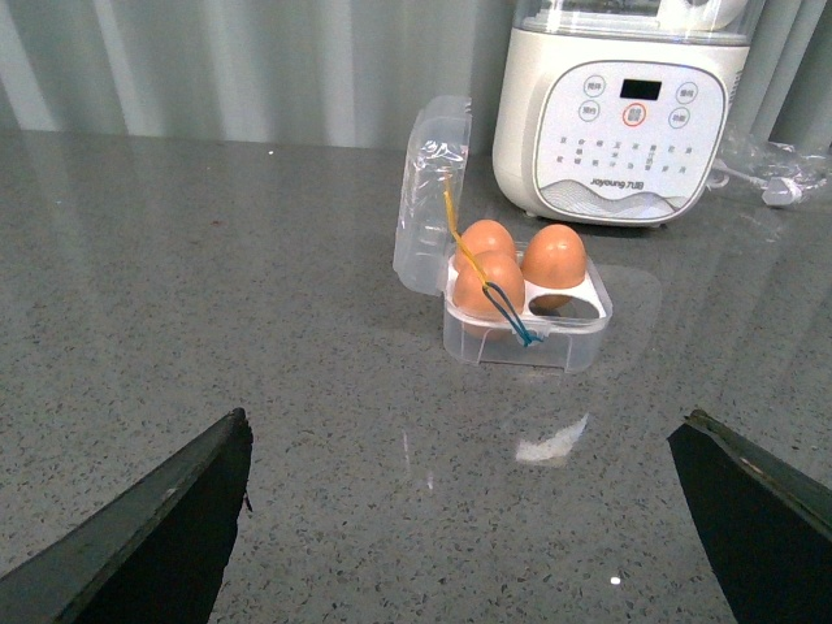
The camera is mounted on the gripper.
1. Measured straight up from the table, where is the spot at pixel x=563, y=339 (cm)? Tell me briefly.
Its height is 2.5 cm.
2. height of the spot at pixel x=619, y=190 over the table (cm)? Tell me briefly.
It's 5.1 cm up.
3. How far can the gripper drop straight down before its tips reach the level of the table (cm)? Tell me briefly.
The drop is 12.1 cm.
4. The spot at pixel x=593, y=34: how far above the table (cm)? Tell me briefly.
Its height is 17.0 cm.
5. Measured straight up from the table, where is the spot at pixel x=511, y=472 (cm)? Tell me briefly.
It's 0.0 cm up.
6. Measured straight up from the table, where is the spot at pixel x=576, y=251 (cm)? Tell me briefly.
Its height is 5.6 cm.
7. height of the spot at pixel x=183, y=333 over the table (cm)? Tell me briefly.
It's 0.0 cm up.
